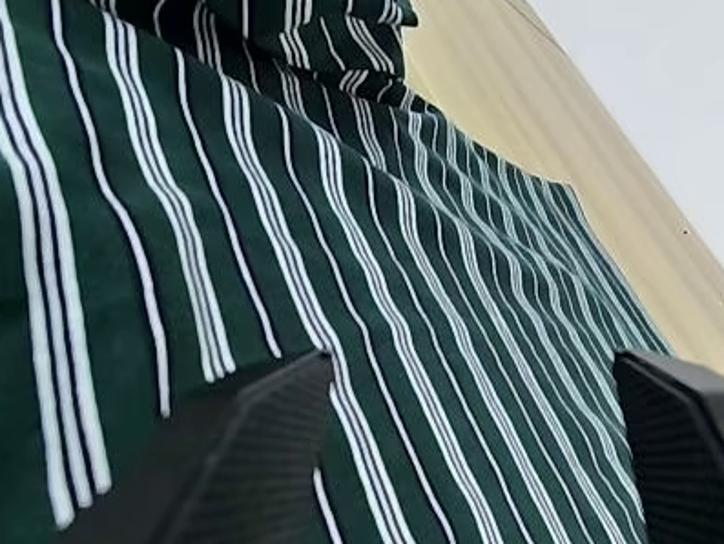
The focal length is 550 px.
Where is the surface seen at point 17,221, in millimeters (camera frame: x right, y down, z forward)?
(-74, -10, 131)

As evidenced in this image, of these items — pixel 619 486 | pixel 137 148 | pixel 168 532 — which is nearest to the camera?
pixel 168 532

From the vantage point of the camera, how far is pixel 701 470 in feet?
0.20

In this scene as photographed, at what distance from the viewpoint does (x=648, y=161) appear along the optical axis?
0.74m

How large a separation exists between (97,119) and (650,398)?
158mm

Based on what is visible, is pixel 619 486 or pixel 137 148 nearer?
pixel 137 148

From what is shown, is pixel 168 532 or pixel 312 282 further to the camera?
pixel 312 282

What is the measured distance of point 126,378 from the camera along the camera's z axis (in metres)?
0.13

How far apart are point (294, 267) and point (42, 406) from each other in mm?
90

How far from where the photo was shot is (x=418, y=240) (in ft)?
0.85

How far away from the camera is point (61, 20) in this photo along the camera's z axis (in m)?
0.18

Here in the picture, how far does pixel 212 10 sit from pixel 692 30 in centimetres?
70.8

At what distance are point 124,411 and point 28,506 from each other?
0.03 metres

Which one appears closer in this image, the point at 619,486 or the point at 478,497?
the point at 478,497

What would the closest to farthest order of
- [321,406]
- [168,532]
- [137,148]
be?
[168,532]
[321,406]
[137,148]

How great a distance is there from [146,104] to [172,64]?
0.085 feet

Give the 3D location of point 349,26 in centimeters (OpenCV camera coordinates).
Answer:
(-0.5, -10.9, 26.1)

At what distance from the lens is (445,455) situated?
18.1 cm

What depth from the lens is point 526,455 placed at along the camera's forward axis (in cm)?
21.3

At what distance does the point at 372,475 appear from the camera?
6.15 inches

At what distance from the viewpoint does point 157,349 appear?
136 millimetres

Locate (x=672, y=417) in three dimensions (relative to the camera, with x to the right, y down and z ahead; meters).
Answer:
(0.042, 0.019, 0.070)

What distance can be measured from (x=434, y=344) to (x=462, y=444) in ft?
0.14
